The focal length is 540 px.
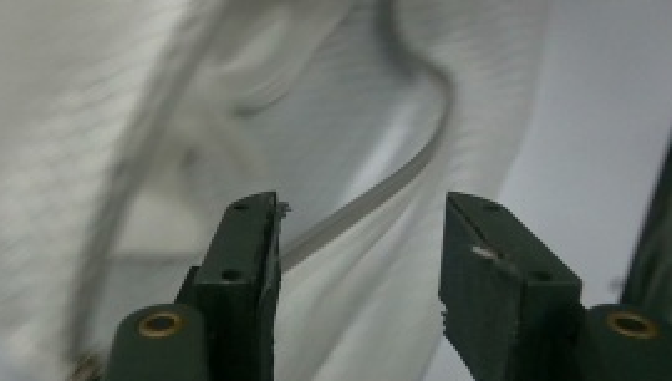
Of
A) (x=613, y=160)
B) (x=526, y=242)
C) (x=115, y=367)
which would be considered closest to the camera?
(x=115, y=367)

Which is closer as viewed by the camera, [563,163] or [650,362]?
[650,362]

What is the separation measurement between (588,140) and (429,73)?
0.062 meters

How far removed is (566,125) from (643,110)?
2.9 centimetres

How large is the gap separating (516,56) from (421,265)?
0.318ft

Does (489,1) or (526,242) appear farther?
(489,1)

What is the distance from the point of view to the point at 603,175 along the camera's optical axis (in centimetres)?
18.5

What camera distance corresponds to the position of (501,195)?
0.182 metres

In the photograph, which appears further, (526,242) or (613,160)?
(613,160)

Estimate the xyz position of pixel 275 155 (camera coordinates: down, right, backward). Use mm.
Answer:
(-12, -21, -186)

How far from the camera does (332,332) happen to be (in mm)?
158

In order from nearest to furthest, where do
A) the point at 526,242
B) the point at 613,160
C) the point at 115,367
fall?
1. the point at 115,367
2. the point at 526,242
3. the point at 613,160

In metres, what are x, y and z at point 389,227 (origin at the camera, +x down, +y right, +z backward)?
(0.012, 0.017, -0.176)

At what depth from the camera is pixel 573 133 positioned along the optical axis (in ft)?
0.642

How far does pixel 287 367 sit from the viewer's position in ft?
0.500

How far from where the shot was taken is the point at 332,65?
0.202m

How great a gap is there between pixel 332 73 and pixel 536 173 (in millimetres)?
81

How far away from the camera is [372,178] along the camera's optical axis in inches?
7.33

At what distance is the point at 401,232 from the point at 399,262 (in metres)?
0.010

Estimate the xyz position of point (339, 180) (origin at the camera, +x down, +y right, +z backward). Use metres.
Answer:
(-0.003, 0.001, -0.186)

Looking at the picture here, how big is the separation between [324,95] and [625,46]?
0.399 feet

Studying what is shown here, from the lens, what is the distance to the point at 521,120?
0.199 meters

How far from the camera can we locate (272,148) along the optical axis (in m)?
0.187
